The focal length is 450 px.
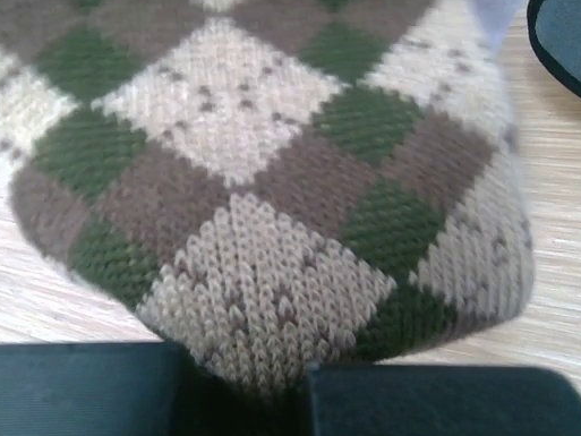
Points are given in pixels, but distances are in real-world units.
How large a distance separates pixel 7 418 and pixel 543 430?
3.8 cm

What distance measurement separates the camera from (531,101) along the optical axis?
41.0 centimetres

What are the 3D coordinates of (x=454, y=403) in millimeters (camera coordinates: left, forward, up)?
(-12, 32, -13)

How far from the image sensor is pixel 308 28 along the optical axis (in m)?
0.07

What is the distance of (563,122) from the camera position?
1.286ft

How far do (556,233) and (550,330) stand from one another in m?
0.08

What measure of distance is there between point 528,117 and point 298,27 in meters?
0.40

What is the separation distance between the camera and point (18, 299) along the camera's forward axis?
0.45m

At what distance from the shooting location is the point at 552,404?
3.2cm

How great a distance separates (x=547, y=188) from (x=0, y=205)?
590 millimetres

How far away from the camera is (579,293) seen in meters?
0.33

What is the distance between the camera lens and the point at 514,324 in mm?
326

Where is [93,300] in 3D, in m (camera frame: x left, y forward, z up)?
(0.195, 0.427, -0.082)

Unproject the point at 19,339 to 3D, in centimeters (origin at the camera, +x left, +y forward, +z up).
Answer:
(27.3, 42.7, -12.2)

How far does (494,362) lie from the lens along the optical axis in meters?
0.32

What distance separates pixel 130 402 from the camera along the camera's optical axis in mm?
35

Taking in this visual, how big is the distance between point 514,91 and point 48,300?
50.0cm
